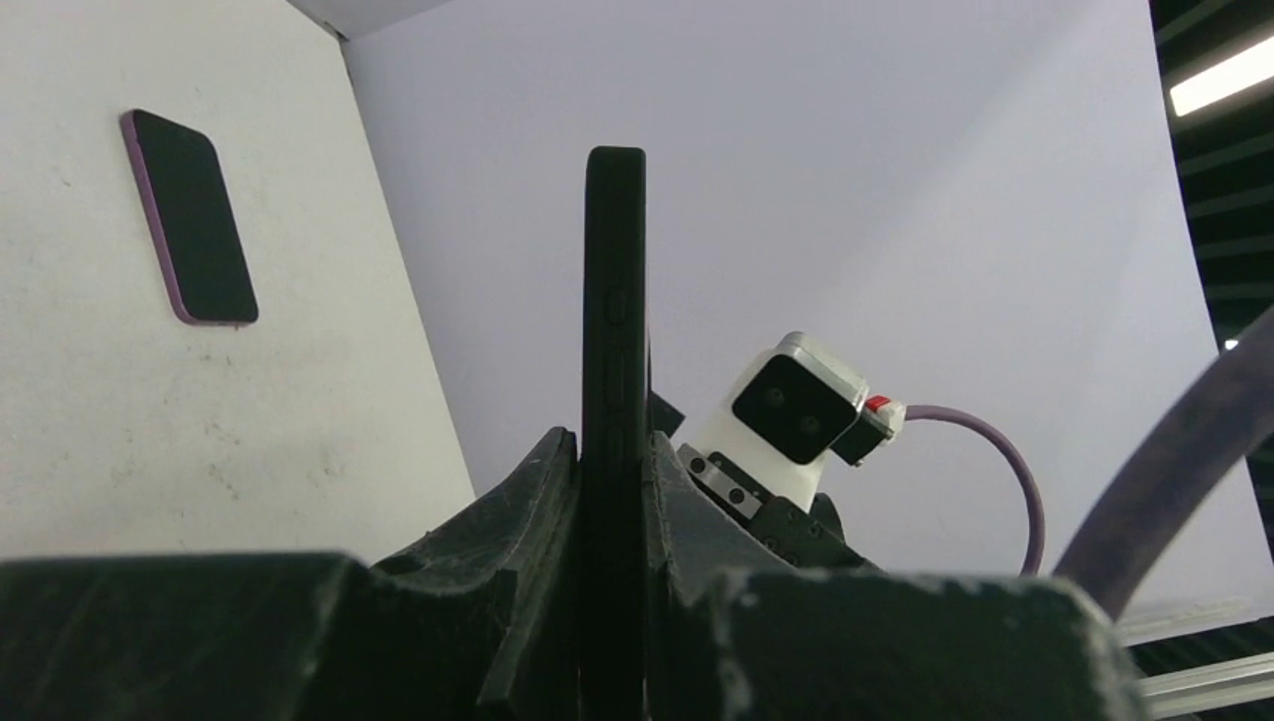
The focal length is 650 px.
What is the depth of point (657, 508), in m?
0.10
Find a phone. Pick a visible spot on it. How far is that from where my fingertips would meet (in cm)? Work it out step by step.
Where the fingertips would meet: pixel (611, 442), depth ≈ 14.9 cm
Phone: pixel (170, 149), depth ≈ 44.2 cm
Forward = object depth - fingertip depth = 44.2 - 14.9 = 29.3 cm
Right of the fingertips ≈ -31.4 cm
Down from the fingertips ≈ -16.8 cm
Straight-line distance = √(forward² + right² + down²) = √(29.3² + (-31.4)² + (-16.8)²) = 46.1 cm
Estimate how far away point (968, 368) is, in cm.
79.0
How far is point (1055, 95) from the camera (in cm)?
76.8
